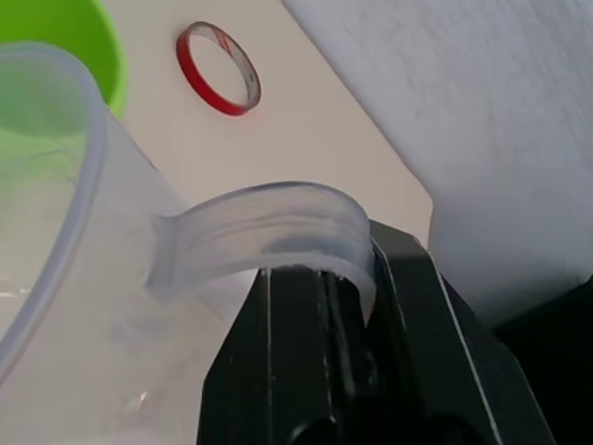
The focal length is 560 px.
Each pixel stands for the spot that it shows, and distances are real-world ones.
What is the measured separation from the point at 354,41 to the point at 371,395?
0.66 metres

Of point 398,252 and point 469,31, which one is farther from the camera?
point 469,31

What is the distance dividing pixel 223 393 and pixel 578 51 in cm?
68.1

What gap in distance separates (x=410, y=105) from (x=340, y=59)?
10.7 centimetres

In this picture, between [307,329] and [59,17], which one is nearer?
[307,329]

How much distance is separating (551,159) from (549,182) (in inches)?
1.39

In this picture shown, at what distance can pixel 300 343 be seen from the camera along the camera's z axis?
0.06 m

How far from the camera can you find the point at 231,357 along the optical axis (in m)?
0.06

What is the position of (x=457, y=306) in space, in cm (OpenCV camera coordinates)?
(2.0, 1.0, 6.8)

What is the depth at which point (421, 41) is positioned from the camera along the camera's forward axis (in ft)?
2.15

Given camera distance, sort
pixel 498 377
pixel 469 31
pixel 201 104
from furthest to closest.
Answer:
pixel 469 31 → pixel 201 104 → pixel 498 377

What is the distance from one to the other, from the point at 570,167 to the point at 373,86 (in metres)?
0.27

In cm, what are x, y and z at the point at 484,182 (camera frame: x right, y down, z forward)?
(25.3, -5.4, 75.3)

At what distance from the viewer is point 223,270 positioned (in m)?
0.08

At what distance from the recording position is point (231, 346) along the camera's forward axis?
6.4 cm

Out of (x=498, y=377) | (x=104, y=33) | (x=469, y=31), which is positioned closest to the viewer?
(x=498, y=377)

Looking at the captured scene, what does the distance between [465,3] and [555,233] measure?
0.35 meters

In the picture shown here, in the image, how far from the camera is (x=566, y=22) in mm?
605

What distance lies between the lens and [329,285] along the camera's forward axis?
74 mm

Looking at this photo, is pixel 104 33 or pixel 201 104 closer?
pixel 104 33

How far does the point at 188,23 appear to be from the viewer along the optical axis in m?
0.49

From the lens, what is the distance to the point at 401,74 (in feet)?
2.25

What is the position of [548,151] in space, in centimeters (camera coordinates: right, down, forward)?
(31.8, -9.0, 70.4)
